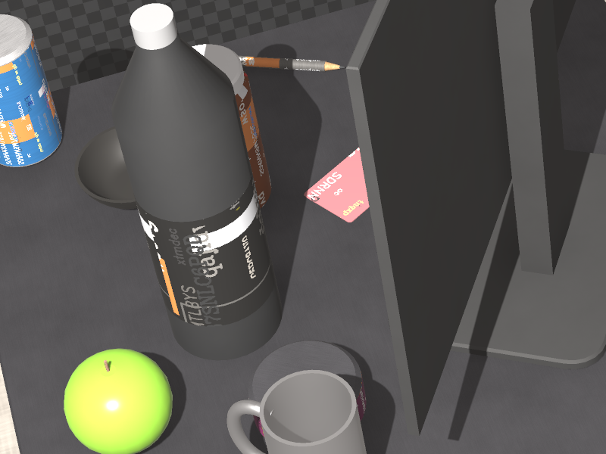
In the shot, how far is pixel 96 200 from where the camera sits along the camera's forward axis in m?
1.779

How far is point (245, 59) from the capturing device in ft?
6.226

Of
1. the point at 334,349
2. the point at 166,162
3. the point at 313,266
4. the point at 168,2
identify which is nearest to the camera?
the point at 166,162

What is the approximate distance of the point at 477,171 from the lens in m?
1.512

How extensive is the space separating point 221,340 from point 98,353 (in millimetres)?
103

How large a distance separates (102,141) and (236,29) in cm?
54.5

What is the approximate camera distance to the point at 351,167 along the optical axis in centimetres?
179.8

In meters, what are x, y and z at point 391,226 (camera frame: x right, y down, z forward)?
(0.054, 0.000, 1.326)

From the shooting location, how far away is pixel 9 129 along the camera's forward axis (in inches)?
71.61

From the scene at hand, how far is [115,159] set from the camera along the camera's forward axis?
1.833 m

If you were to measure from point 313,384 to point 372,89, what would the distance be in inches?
13.09

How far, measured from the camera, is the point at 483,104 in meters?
1.502

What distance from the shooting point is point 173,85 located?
58.85 inches

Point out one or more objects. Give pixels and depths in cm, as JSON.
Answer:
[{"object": "bottle", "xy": [195, 193], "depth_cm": 154.3}]

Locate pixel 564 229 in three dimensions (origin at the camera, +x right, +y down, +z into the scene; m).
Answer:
(0.203, 0.002, 1.691)

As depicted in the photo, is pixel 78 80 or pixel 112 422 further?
pixel 78 80

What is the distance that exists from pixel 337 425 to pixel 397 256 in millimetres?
240
